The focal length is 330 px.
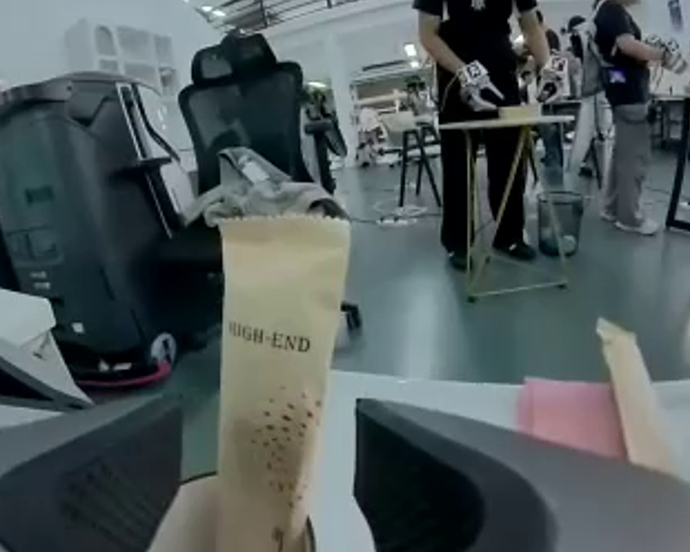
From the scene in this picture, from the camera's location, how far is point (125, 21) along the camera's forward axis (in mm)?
1977

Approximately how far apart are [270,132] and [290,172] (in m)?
0.174

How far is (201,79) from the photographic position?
1.115 m

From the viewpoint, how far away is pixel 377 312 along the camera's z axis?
1.327 metres

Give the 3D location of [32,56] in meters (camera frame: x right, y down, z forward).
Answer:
(-1.976, -1.415, 1.308)

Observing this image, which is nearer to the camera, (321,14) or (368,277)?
(368,277)

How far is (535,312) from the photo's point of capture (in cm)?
117.4

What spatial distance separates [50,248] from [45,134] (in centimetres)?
35.1

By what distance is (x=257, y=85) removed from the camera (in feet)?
3.718

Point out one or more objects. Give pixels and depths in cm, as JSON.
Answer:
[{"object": "packet", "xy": [279, 415], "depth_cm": 12.2}]

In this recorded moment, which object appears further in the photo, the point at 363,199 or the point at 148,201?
the point at 363,199

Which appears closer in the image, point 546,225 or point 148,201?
point 148,201

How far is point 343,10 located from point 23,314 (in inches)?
212.69

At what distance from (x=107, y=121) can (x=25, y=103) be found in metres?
0.260

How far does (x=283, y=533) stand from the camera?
11.2 centimetres

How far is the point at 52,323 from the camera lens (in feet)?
1.635

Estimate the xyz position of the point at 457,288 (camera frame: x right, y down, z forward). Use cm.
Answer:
(46.6, 5.4, 140.7)

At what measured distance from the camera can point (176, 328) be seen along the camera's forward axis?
1.112 meters
